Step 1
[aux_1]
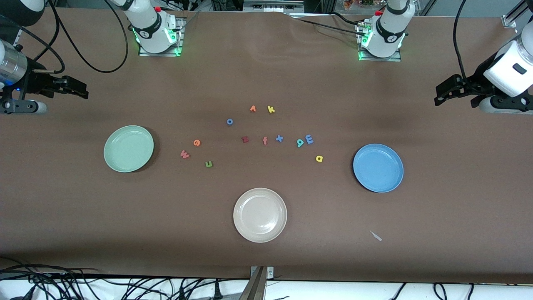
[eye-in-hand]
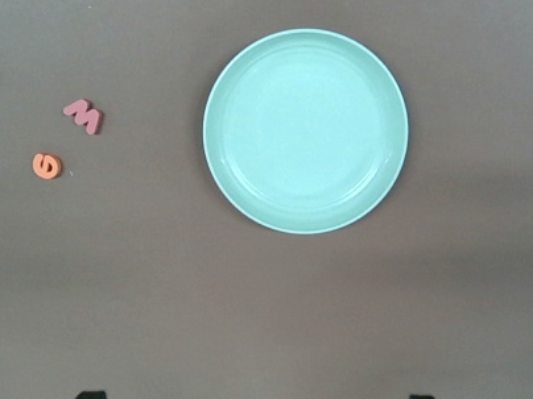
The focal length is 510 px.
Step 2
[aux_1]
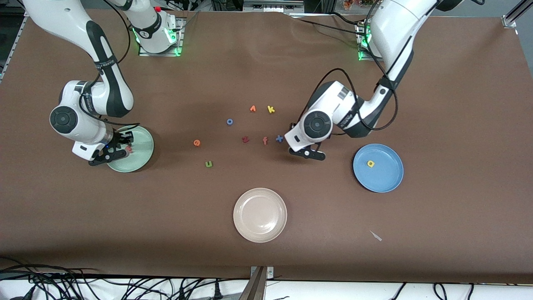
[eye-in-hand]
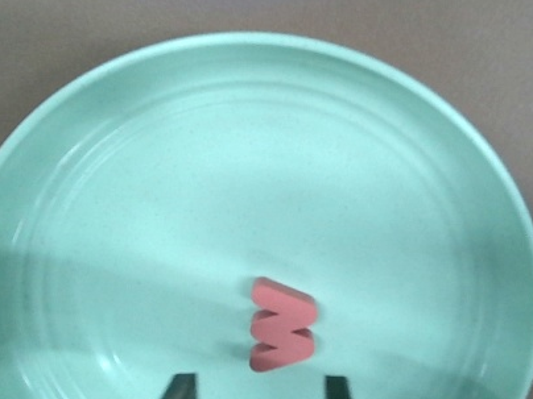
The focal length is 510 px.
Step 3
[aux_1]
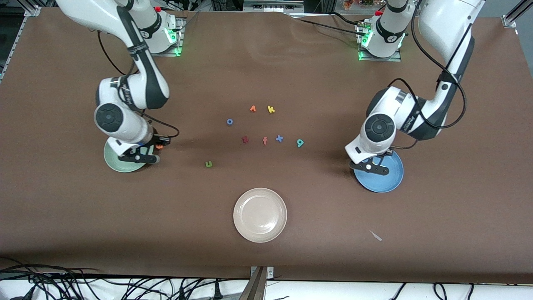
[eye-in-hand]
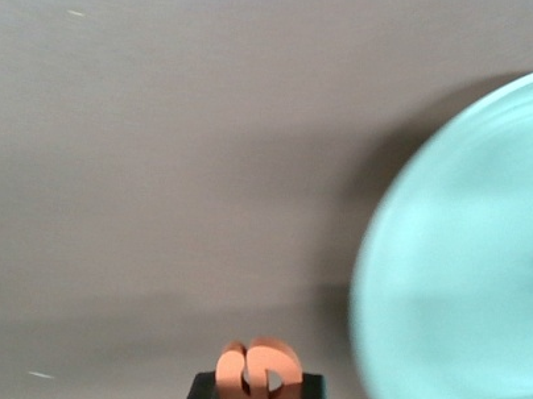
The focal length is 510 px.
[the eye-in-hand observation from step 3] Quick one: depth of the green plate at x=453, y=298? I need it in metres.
Roughly 0.229 metres.
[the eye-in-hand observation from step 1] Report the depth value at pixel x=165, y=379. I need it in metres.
Its depth is about 0.606 metres.
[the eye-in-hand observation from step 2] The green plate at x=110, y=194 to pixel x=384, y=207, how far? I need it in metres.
About 0.095 metres, straight-line.
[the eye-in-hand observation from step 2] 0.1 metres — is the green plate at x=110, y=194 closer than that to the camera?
no
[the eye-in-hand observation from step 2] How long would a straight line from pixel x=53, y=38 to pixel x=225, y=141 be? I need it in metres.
0.066 metres or so.
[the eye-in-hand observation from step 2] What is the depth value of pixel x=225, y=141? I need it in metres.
0.174 metres from the camera.
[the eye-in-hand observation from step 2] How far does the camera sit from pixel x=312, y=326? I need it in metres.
The depth is 0.192 metres.
